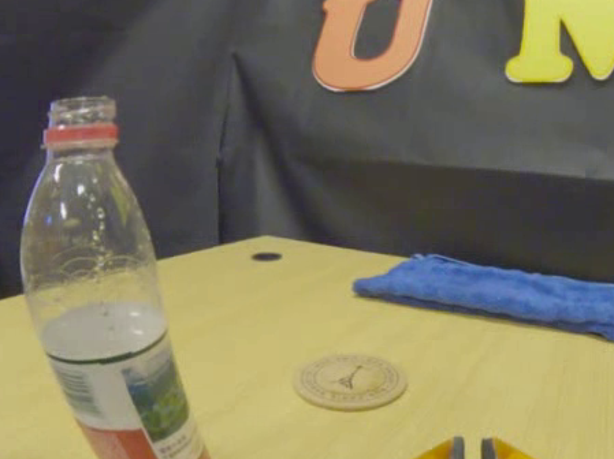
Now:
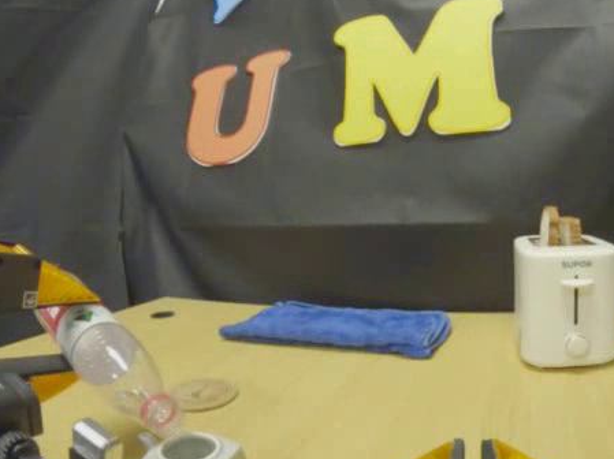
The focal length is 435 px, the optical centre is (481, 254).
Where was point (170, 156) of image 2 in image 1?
[289, 79]
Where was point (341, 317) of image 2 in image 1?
[510, 281]
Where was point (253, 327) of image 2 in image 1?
[401, 283]
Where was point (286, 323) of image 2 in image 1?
[442, 282]
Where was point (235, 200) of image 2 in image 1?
[370, 131]
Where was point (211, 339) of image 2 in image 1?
[339, 294]
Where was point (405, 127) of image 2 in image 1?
[598, 71]
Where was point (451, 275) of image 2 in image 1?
out of view
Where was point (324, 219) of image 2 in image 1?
[488, 163]
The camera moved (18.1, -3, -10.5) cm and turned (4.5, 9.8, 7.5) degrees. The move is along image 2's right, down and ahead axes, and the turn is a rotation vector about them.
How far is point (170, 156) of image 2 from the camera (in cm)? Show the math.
Same point in image 1: (289, 79)
Lens distortion: too large to triangulate
Estimated depth ≈ 89.8 cm
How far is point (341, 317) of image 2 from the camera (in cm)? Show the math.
Same point in image 1: (510, 281)
Lens distortion: too large to triangulate
Estimated depth ≈ 69.2 cm
